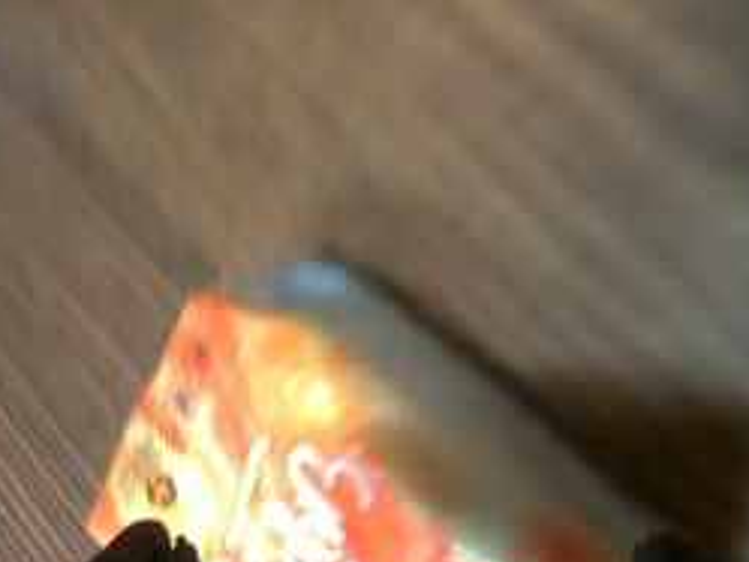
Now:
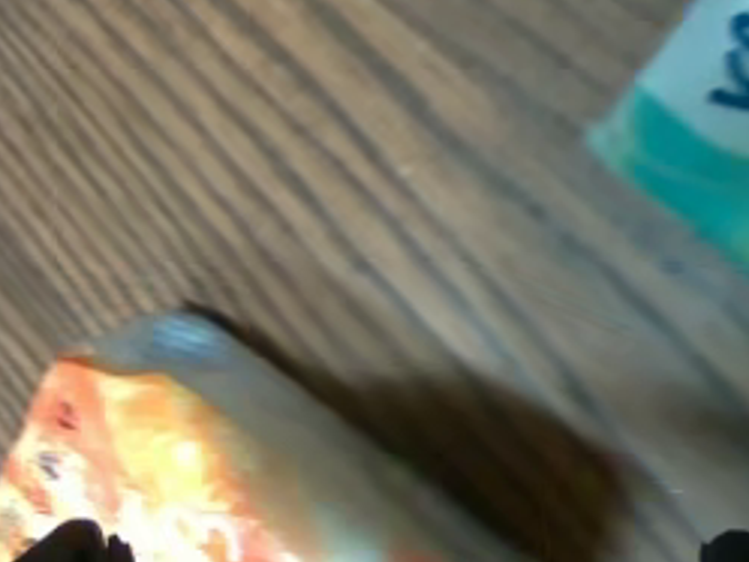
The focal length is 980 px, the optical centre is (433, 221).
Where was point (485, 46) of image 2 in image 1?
[704, 13]
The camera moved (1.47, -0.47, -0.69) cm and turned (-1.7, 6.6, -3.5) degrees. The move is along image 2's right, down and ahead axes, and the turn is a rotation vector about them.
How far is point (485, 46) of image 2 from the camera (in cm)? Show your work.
In image 1: (704, 13)
Lens distortion: small
With the camera's turn undone = (704, 13) rotated by (1.7, -6.6, 3.5) degrees = (600, 1)
Disparity in x = 600 − 485 = 115 px
Pixels from centre = 600 − 433 = 167 px
Depth = (focal length × move right − pixels from centre × move ahead) ÷ disparity = (980 × 1.47 − 167 × (-0.69)) ÷ 115 = (1440.6 − (-115.23)) ÷ 115 = 1555.83 ÷ 115 = 13.5 cm
